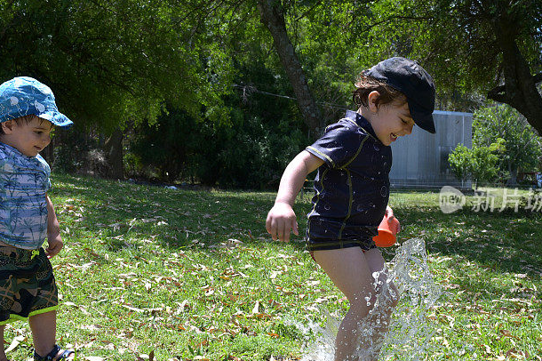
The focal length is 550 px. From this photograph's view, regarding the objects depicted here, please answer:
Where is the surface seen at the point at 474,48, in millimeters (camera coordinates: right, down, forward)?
(5096, -3307, 13769)

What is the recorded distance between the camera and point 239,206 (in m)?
11.7

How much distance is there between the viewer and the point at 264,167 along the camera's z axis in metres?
24.6

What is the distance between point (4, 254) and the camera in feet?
9.54

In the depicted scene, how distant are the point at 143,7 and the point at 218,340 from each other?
14113mm

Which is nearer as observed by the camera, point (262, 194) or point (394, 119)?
point (394, 119)

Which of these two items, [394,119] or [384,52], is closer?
[394,119]

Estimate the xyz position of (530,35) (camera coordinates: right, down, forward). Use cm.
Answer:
(582, -325, 1228)

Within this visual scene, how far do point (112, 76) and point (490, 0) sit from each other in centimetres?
1141

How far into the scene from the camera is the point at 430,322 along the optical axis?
14.4 ft

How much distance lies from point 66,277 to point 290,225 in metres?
3.29

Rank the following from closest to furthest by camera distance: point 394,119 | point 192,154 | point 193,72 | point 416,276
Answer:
1. point 394,119
2. point 416,276
3. point 193,72
4. point 192,154

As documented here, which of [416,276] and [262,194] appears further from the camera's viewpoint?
[262,194]

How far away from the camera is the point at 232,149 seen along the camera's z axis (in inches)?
976

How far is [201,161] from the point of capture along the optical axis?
2526 centimetres

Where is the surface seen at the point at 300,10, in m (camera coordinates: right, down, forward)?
(0.67, -3.79, 12.33)

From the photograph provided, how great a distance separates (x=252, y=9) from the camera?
13595mm

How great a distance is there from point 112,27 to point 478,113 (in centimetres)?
2058

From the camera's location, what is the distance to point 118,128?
2174cm

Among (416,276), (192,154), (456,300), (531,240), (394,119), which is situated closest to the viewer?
(394,119)

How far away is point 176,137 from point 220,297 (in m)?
20.9

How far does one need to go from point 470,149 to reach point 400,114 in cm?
2651

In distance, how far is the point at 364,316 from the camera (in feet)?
9.21
